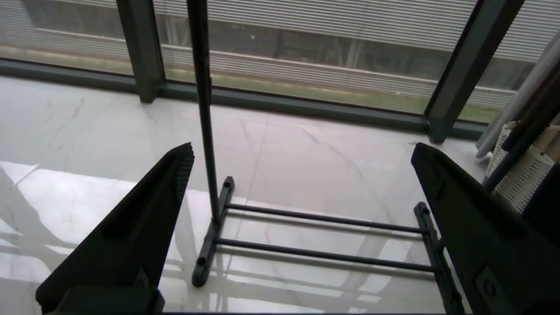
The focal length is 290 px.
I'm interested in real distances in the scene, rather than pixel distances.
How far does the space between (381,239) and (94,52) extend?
1.564 m

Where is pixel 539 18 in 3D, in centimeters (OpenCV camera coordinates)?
(107.1, -57.4, 113.9)

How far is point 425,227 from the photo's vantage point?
944 mm

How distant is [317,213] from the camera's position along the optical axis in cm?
97.9

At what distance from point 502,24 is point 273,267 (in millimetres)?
1200

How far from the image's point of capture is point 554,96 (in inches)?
21.91

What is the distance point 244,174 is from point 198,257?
37.5 cm

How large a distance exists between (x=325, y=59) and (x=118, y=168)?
3.324ft

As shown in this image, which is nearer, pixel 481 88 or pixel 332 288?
pixel 332 288

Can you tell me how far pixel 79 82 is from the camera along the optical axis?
139.2 cm

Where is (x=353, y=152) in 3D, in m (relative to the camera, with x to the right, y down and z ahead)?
(0.332, -0.031, 1.223)

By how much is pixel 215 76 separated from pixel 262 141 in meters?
0.474

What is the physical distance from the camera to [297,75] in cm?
141.9

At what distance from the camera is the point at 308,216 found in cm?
94.8

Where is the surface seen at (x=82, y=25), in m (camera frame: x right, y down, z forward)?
(-0.917, -0.639, 1.341)

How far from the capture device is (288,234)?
91.2cm

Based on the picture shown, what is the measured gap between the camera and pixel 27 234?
81.1 centimetres

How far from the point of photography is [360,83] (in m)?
1.418

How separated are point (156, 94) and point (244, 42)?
492mm

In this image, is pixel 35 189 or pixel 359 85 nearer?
pixel 35 189

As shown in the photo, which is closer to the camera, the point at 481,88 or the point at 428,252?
the point at 428,252
